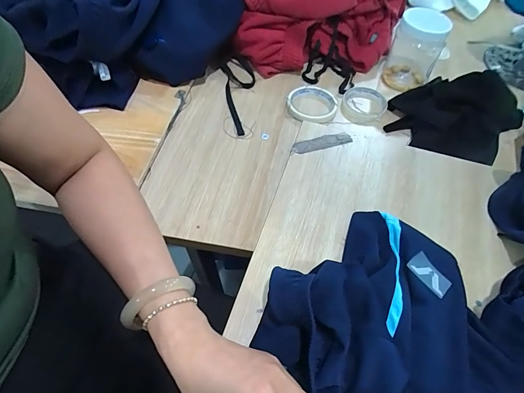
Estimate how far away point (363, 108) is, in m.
0.63
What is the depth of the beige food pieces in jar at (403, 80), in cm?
69.3
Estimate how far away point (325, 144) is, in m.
0.52
